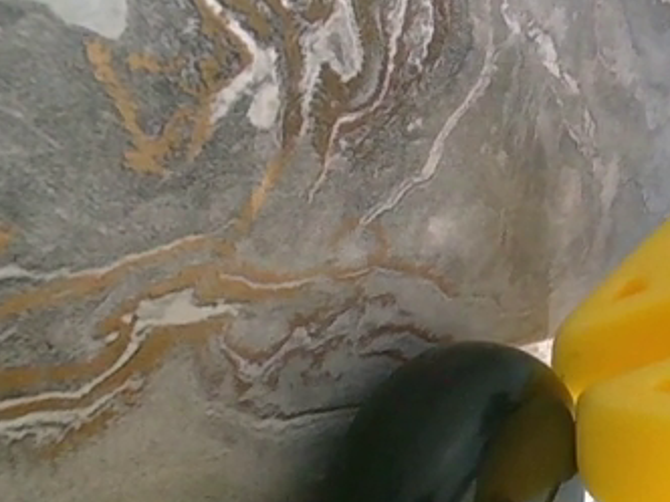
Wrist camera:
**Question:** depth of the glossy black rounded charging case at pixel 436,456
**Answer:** 8.3 centimetres

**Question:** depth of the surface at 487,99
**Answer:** 10.6 centimetres

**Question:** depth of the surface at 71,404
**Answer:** 7.4 centimetres

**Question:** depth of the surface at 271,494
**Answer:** 9.5 centimetres

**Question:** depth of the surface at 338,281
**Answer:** 9.5 centimetres

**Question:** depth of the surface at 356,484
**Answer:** 8.4 centimetres

